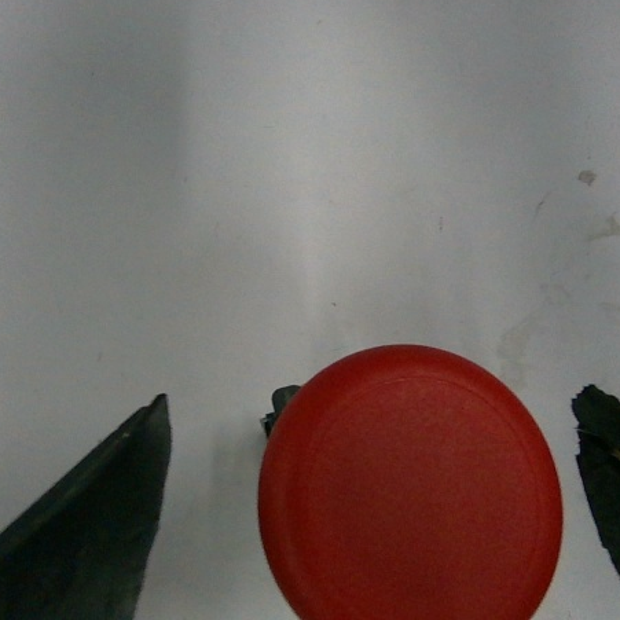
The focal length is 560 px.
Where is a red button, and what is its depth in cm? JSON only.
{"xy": [410, 495], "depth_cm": 7.1}
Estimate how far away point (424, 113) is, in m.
0.163
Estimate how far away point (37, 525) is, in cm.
6.9
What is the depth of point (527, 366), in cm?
14.5
